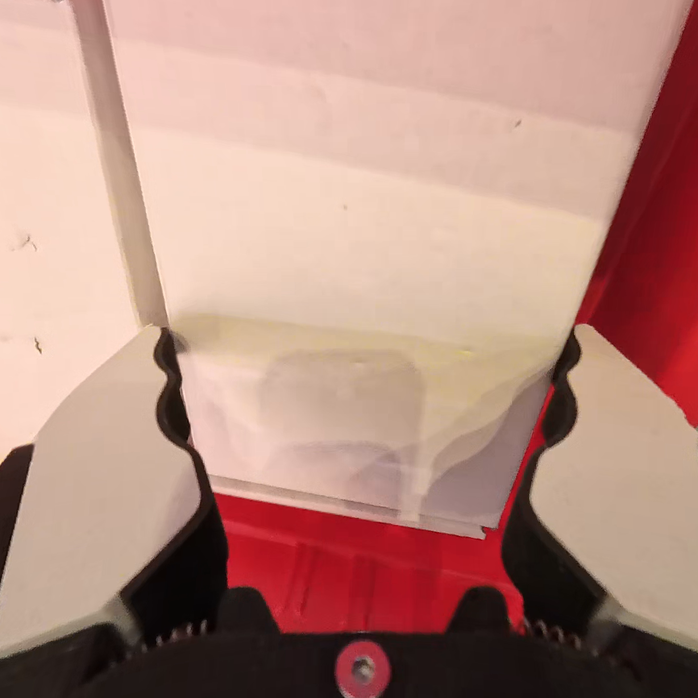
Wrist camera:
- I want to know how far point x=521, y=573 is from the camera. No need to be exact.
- Estimated at 7 cm.
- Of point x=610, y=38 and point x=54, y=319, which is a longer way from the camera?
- My answer is point x=54, y=319.
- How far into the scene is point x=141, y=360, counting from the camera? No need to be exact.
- It's roughly 11 cm from the lens.
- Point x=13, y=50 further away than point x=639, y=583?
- yes
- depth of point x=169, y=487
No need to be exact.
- Somewhere near 8 cm.
